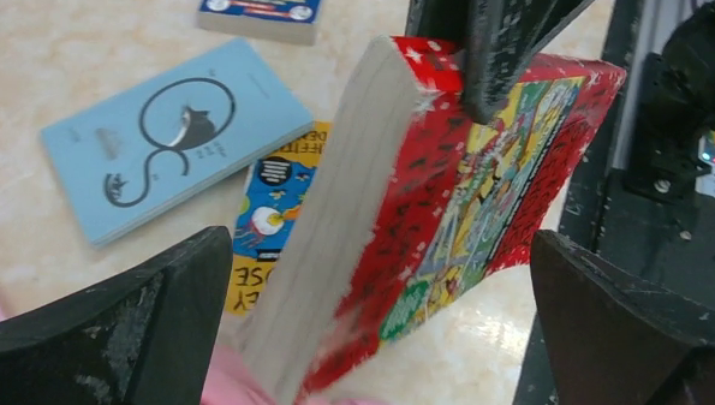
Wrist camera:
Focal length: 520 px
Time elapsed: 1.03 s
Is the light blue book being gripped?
No, it's lying on the surface.
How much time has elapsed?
1.03 s
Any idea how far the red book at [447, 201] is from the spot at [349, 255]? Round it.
5 cm
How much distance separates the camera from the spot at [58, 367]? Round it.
7 cm
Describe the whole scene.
A black gripper holds a thick book with a red, colorful cover above a pale surface. A light blue book with a dark drawing lies on the surface, near a yellow and blue book and another partly visible blue one. Some pink material shows at the bottom, and dark equipment stands on the right.
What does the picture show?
A black gripper is holding a thick red book over a pale surface where other books lie.
